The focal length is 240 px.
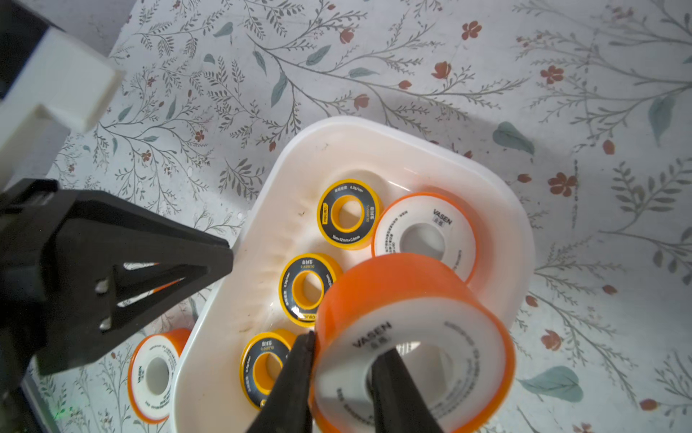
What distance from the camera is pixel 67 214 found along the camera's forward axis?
0.10 m

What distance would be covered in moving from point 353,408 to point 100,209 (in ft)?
0.43

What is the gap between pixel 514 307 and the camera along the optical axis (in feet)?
0.40

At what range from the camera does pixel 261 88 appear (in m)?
0.28

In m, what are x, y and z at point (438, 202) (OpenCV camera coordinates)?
(0.067, -0.006, 0.169)

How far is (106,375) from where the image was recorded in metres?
0.28

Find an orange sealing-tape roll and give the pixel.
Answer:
(396,288)

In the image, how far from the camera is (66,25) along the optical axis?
1.290 feet

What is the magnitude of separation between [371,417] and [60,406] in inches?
17.65

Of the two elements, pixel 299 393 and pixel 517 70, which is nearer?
pixel 299 393

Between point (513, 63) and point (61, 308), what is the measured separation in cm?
31.3

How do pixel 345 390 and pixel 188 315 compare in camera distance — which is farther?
pixel 188 315

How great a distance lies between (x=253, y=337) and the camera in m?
0.22

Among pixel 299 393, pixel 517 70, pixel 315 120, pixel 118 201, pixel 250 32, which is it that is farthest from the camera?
pixel 250 32

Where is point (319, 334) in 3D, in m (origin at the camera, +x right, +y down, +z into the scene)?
(-0.008, 0.039, 0.082)

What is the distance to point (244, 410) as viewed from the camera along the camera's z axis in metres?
0.20

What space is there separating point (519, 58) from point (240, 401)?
34.8 cm

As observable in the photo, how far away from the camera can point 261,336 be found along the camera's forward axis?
206 millimetres
